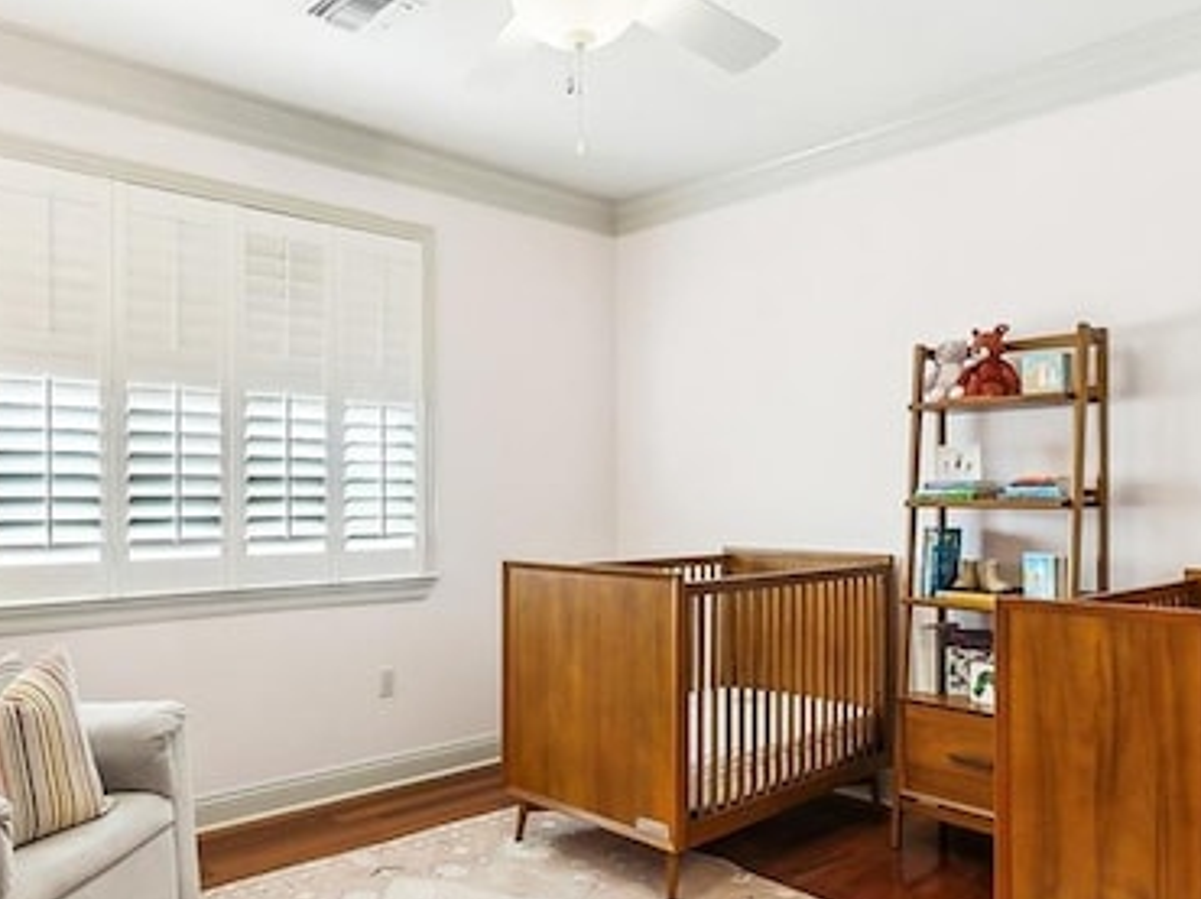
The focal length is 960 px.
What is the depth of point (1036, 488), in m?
2.99
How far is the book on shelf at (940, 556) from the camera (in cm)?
319.5
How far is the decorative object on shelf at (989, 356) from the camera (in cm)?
310.5
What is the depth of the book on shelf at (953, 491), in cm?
312.9
